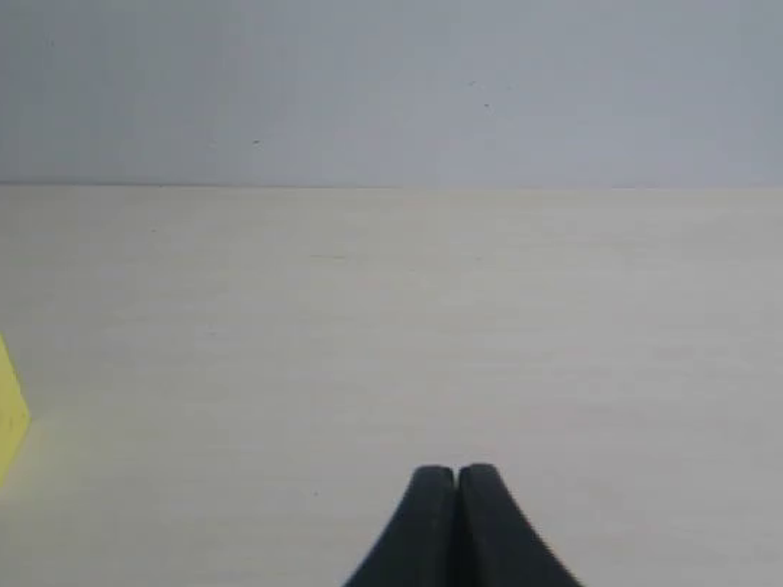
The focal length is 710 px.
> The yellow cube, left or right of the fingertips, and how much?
22.2 centimeters left, more or less.
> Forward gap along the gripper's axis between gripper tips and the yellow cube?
22.6 centimeters more.
